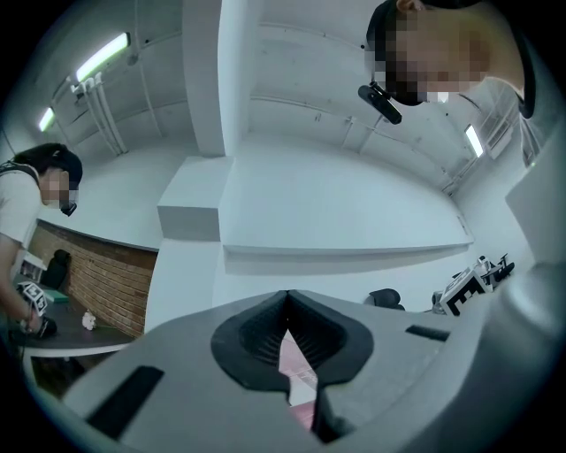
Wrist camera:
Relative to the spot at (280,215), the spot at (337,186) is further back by 1.0ft.
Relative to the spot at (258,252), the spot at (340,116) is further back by 1.7ft.
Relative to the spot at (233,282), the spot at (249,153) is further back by 1.6ft.
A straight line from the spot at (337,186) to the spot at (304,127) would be 3.4ft long.
